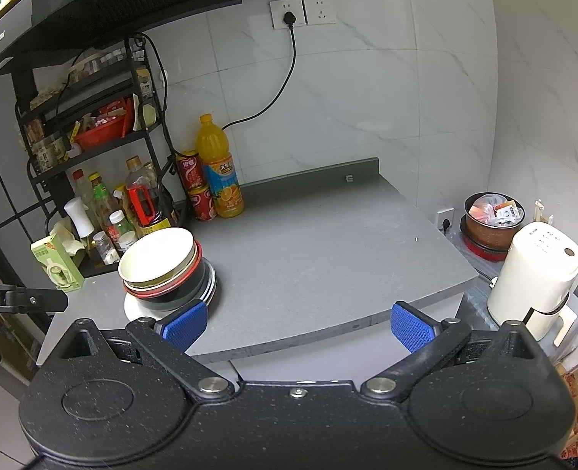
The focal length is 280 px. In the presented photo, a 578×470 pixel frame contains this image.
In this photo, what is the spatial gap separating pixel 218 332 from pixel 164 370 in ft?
1.352

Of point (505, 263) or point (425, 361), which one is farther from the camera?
point (505, 263)

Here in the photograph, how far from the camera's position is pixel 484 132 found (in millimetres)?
812

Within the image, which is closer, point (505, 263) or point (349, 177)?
point (505, 263)

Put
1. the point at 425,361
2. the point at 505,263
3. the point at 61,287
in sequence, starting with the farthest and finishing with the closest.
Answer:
the point at 61,287 → the point at 505,263 → the point at 425,361

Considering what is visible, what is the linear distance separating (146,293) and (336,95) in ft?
2.167

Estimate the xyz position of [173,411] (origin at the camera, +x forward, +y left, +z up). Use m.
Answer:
(0.045, 0.024, -0.035)

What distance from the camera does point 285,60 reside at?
2.039 ft

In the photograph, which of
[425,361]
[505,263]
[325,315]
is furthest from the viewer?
[505,263]

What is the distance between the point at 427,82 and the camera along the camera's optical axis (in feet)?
2.278

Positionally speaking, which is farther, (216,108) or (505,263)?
(216,108)

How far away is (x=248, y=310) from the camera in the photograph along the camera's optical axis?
0.471 meters

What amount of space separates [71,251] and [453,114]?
1249 mm

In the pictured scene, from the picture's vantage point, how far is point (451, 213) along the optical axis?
0.981m

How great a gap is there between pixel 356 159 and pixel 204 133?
0.448 metres

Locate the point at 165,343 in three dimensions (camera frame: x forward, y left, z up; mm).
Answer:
(74, 37, -32)

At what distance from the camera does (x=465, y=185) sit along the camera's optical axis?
92.7 centimetres

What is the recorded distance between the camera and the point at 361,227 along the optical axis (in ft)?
2.012

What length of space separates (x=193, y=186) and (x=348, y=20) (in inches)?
24.16

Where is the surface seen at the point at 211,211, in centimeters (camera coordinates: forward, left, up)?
(75.0, 21.3, 6.4)

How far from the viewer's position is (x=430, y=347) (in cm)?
6.8

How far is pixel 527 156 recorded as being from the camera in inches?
27.12

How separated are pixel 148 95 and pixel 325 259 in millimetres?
562
